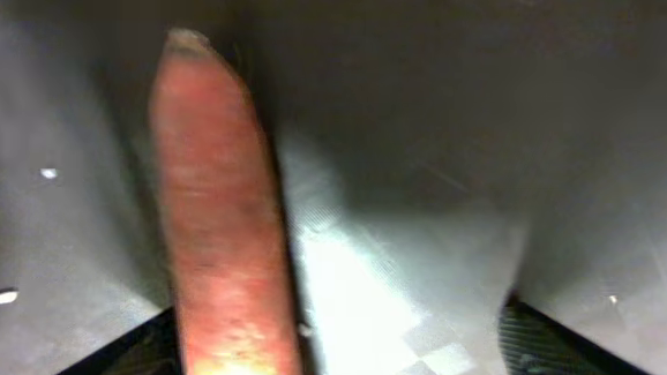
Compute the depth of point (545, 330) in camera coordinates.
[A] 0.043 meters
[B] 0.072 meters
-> B
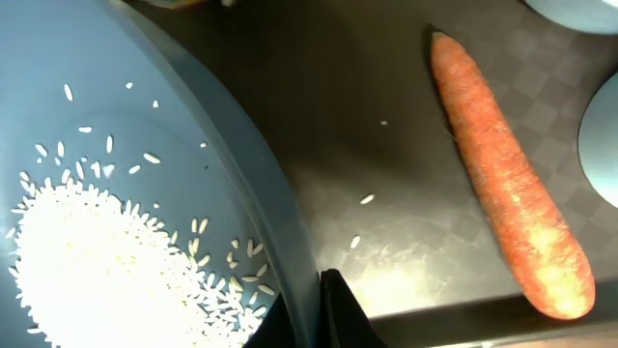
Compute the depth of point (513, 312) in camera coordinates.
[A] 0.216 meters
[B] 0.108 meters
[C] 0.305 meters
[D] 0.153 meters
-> D
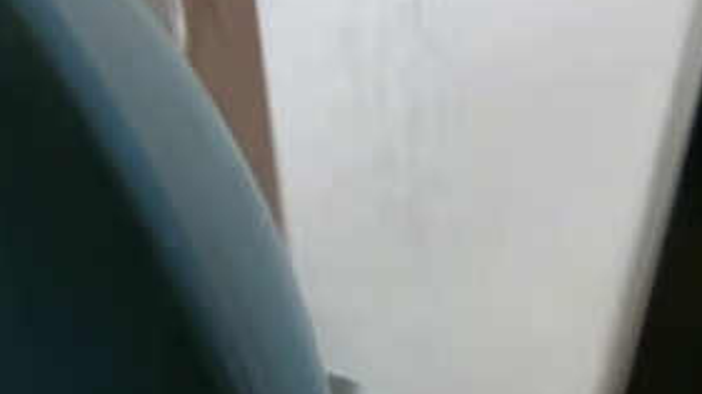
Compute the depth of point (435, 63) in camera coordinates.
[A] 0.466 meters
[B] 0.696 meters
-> B
